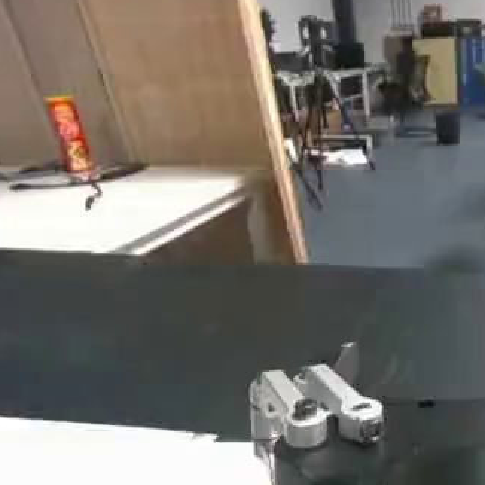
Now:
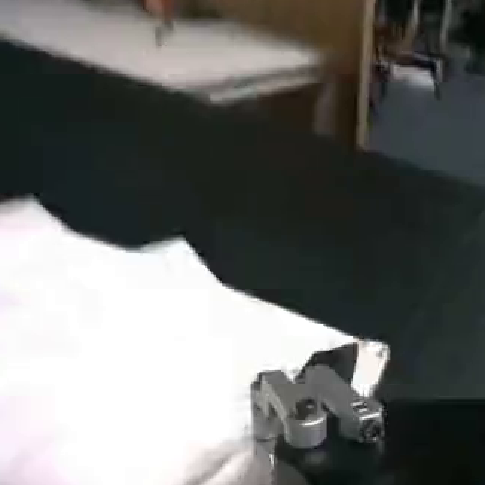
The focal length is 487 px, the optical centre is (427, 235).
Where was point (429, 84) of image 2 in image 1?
[362, 159]
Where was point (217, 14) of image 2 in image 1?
[143, 165]
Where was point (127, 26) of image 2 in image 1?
[56, 200]
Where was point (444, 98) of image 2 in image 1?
[378, 169]
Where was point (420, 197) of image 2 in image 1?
[327, 295]
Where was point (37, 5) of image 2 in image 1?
out of view
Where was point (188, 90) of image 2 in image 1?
[124, 248]
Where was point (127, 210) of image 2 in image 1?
[85, 377]
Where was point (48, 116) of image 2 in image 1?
[3, 314]
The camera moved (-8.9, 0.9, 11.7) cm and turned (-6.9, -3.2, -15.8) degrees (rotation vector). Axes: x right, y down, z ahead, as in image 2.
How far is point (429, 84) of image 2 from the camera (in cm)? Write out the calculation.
Match in image 1: (362, 159)
Lens distortion: small
With the camera's turn undone = (362, 159) rotated by (6.9, 3.2, 15.8) degrees = (420, 87)
Shift in x = 420 − 429 = -9 px, too small to triangulate
Depth ≈ 472.9 cm
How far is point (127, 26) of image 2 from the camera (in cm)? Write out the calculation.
Match in image 1: (56, 200)
Lens distortion: too large to triangulate
Depth ≈ 107.3 cm
